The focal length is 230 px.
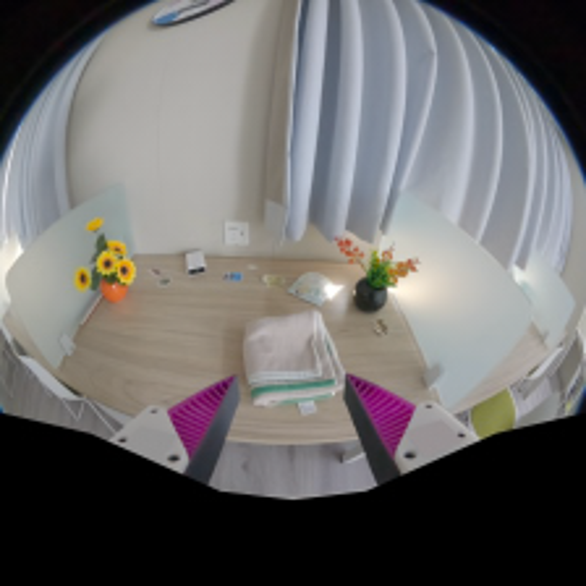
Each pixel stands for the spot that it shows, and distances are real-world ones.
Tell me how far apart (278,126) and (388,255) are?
46.5 centimetres

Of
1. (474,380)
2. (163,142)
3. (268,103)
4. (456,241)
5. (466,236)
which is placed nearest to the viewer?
(474,380)

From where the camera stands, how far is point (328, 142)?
1.705 feet

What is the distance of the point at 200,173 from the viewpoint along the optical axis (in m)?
0.62

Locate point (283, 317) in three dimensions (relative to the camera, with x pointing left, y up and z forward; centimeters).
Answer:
(2.1, -5.6, 50.3)

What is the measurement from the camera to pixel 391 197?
2.012ft

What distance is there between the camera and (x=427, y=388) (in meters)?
0.45

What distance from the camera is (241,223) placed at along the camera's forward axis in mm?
740

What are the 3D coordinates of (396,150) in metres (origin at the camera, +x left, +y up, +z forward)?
(-0.283, 0.390, 0.492)

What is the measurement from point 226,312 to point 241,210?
0.34m

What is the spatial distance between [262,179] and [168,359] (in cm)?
57.6

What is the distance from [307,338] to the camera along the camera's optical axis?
488 millimetres

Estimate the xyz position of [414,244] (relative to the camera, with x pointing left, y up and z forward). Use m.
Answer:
(-0.338, 0.133, 0.566)

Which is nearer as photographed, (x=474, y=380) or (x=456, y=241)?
(x=474, y=380)

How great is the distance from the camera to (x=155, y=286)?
64.6 cm

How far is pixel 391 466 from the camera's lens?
0.06m

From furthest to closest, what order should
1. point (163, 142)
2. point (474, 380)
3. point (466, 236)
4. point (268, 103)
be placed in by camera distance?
point (163, 142) → point (268, 103) → point (466, 236) → point (474, 380)

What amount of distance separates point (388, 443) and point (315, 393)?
35.3cm

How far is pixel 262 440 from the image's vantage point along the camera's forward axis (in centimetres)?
35.4

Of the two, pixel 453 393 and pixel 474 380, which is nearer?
pixel 474 380

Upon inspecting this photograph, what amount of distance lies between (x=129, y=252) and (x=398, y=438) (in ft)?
3.35

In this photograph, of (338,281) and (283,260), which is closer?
(338,281)

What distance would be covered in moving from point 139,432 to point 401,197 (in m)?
0.75
